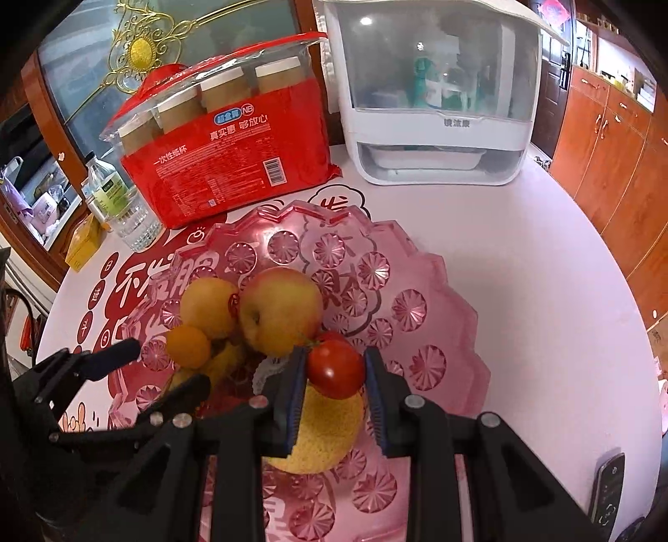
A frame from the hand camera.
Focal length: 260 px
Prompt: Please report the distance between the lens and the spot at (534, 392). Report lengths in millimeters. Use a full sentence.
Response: From the lens, the spot at (534, 392) is about 156 mm away.

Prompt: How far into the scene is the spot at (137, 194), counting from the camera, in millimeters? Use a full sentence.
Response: The spot at (137, 194) has a depth from the camera of 364 mm.

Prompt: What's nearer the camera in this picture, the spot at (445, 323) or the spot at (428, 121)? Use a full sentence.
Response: In this photo, of the spot at (445, 323) and the spot at (428, 121), the one closer to the camera is the spot at (445, 323).

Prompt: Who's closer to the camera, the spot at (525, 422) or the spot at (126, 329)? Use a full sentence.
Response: Comparing how far the spot at (525, 422) and the spot at (126, 329) are from the camera, the nearer is the spot at (525, 422).

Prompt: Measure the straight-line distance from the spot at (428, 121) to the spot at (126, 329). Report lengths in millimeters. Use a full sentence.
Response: The actual distance between the spot at (428, 121) and the spot at (126, 329) is close to 362 mm.

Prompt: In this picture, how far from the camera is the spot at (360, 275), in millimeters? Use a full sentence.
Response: The spot at (360, 275) is at a depth of 206 mm.

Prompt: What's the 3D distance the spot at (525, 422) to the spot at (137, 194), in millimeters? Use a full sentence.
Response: From the spot at (525, 422) to the spot at (137, 194) it is 658 mm.

